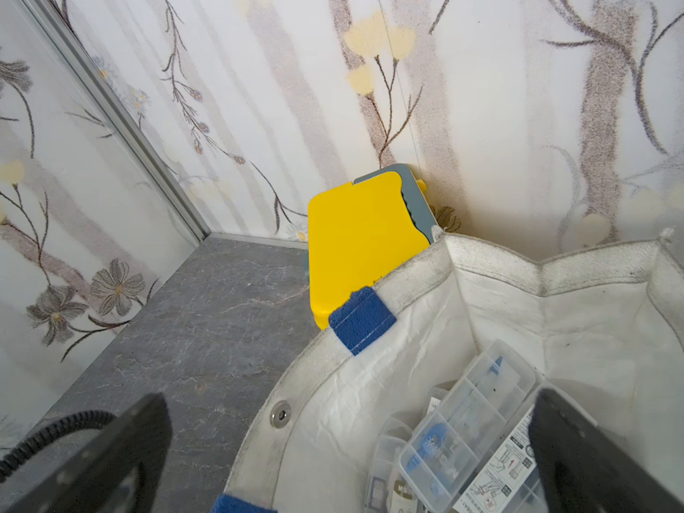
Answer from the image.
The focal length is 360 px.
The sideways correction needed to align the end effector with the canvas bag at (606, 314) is 17cm right.
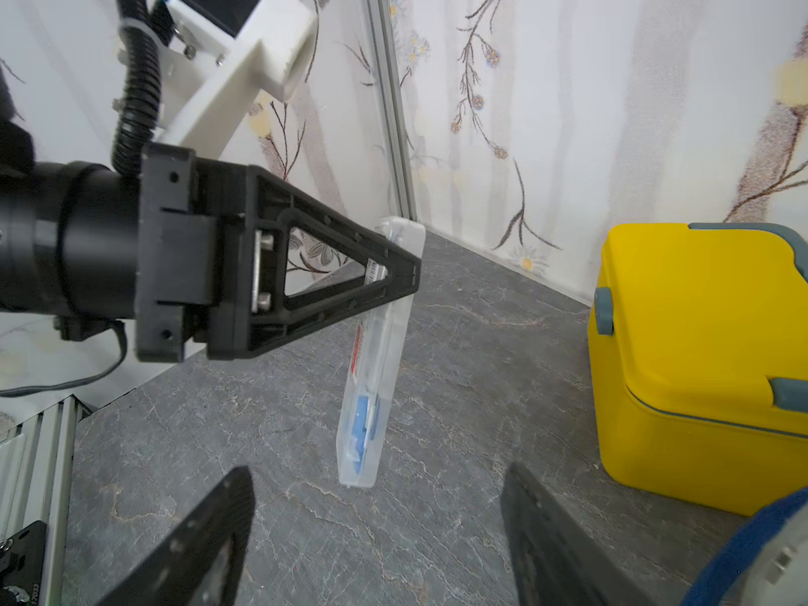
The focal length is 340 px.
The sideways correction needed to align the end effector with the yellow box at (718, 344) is 26cm right.
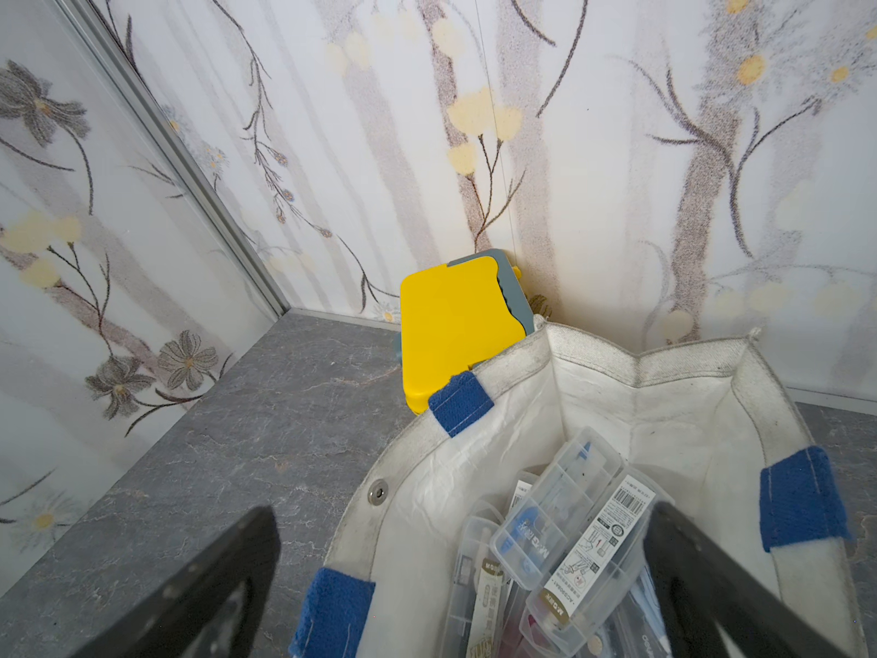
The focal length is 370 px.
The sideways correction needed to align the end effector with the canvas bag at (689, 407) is 16cm right.
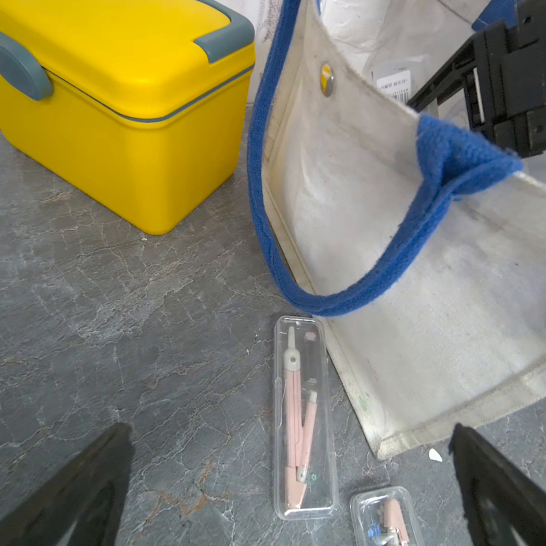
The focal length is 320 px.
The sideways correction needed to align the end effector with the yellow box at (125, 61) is 10cm left.
